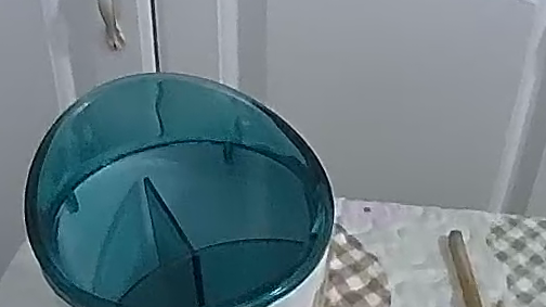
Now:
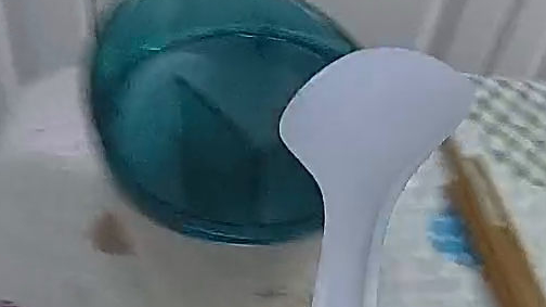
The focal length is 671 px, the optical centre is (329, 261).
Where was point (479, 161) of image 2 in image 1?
[500, 302]
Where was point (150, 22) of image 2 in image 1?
[116, 123]
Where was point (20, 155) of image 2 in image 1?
hidden
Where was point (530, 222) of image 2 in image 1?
out of view
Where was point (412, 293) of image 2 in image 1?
out of view
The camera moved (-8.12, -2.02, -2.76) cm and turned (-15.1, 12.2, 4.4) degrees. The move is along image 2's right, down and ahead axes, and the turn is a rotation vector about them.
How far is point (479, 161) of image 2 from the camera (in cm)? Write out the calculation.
Same point in image 1: (500, 302)
Lens distortion: small
Without the rotation = (500, 302) rotated by (15.1, -12.2, -4.4) degrees = (351, 116)
Disparity in x = 351 - 479 = -128 px
Pixels from centre = 351 - 329 = 22 px
Depth = (focal length · move right - pixels from centre · move ahead) / disparity = (671 · (-8.12) - 22 · (-2.76)) / (-128) = (-5448.52 - (-60.72)) / (-128) = -5387.8 / (-128) = 42.1 cm
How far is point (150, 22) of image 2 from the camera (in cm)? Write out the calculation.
Same point in image 1: (116, 123)
Lens distortion: too large to triangulate
Depth ≈ 25.6 cm
